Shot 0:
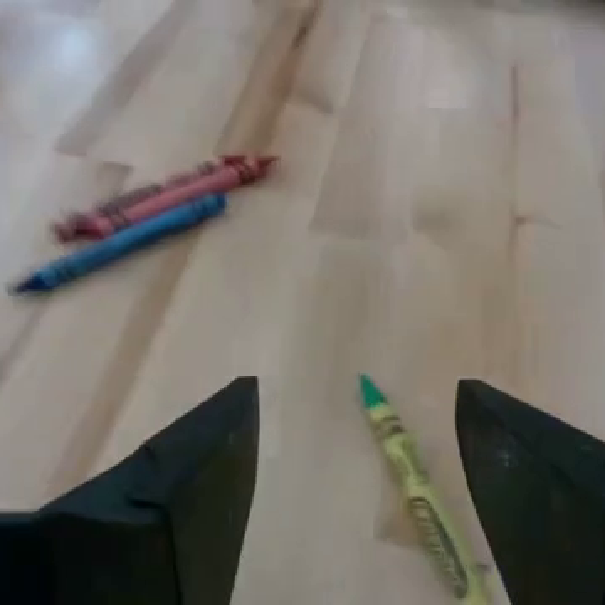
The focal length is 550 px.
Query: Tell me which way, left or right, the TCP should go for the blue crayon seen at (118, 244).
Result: Left.
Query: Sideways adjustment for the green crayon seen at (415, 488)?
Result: Right: 22 mm.
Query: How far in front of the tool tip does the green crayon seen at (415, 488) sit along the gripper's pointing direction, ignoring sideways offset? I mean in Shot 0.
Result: Around 40 mm.
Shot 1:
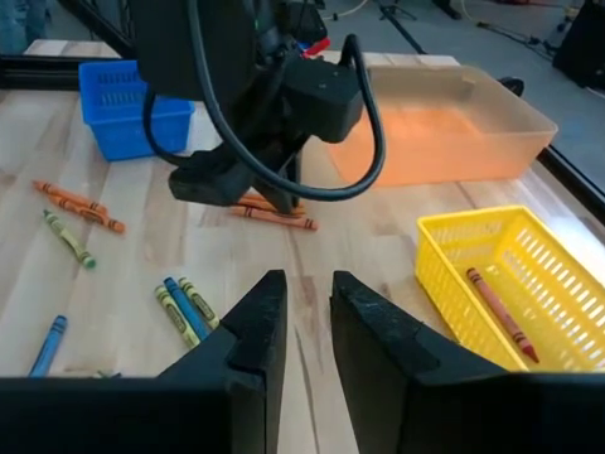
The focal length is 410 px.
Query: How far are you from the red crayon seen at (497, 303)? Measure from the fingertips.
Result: Around 296 mm.
